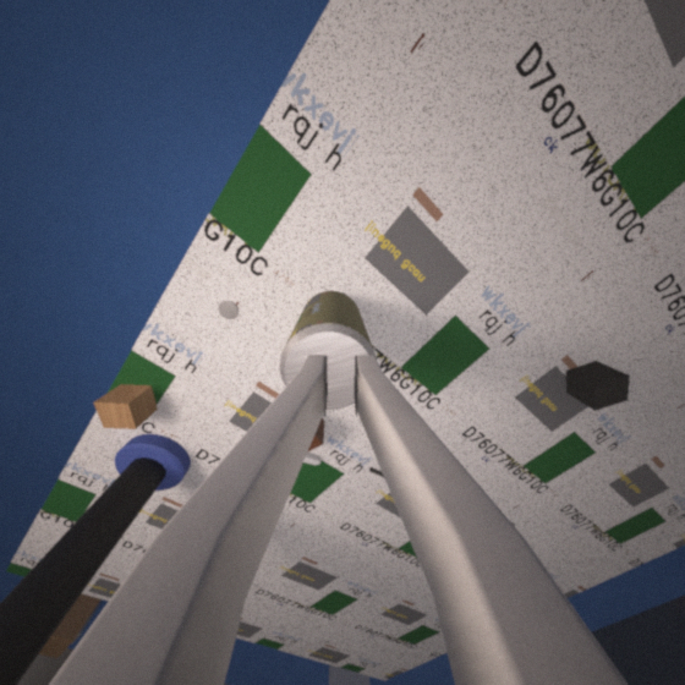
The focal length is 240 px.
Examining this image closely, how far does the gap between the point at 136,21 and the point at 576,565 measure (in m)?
1.850

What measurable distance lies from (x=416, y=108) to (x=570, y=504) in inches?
24.38

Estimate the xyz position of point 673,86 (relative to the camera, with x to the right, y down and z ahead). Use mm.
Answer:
(279, -216, 199)

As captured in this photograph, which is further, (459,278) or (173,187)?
(173,187)

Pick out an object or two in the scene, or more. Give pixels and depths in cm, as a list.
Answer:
- coin (228,310): 25.9 cm
- cube (126,406): 26.3 cm
- can (329,341): 14.7 cm

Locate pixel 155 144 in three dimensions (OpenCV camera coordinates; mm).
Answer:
(-670, -709, 847)

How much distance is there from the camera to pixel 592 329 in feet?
0.927

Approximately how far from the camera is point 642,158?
0.715 feet

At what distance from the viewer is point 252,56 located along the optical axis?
30.19 inches

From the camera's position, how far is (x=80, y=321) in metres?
1.084

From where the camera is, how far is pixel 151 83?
785 mm

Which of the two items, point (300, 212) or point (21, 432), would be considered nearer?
point (300, 212)

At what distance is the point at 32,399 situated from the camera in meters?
1.236

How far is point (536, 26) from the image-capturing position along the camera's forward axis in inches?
7.20

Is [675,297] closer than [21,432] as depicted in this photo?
Yes

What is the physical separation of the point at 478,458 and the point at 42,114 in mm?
1624

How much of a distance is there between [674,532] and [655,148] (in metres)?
0.684

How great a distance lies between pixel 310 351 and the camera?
0.150 m
